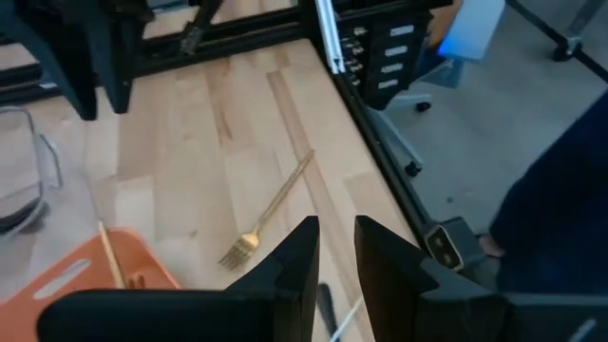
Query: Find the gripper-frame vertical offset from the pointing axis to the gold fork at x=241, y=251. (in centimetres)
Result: Down by 14.2 cm
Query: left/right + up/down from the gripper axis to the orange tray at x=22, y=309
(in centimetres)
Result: Left by 24.9 cm and down by 13.9 cm
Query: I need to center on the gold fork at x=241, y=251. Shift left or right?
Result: Left
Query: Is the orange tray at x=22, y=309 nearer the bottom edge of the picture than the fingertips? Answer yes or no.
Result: Yes
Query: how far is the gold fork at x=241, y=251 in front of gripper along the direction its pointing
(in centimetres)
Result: Approximately 19.6 cm
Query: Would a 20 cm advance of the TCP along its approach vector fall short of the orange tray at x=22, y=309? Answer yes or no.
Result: No
